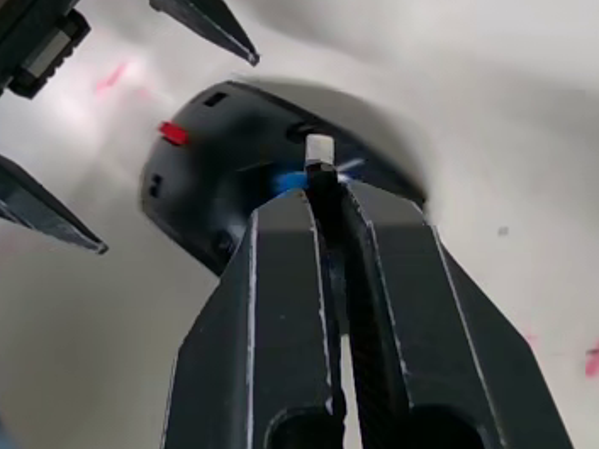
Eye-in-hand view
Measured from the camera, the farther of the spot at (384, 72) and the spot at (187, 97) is the spot at (187, 97).
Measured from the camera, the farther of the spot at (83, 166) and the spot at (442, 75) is the spot at (83, 166).
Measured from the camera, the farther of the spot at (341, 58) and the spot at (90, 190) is the spot at (90, 190).
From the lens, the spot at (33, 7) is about 207mm away.
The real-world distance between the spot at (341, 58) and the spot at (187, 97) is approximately 68mm.
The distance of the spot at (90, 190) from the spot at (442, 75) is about 148mm.
